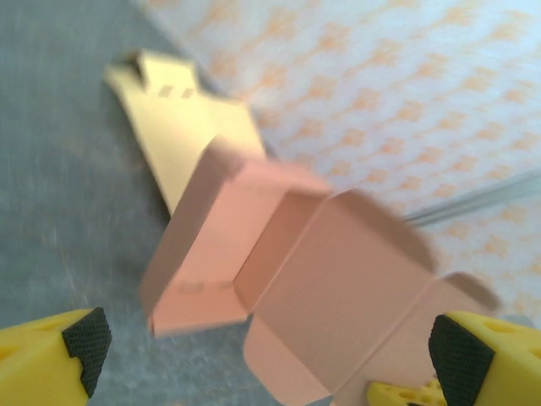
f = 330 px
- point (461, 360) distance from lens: 3.2 inches
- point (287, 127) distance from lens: 27.6 inches
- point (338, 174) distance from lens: 31.8 inches
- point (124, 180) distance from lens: 14.2 inches
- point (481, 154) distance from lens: 29.4 inches
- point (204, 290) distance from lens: 12.4 inches
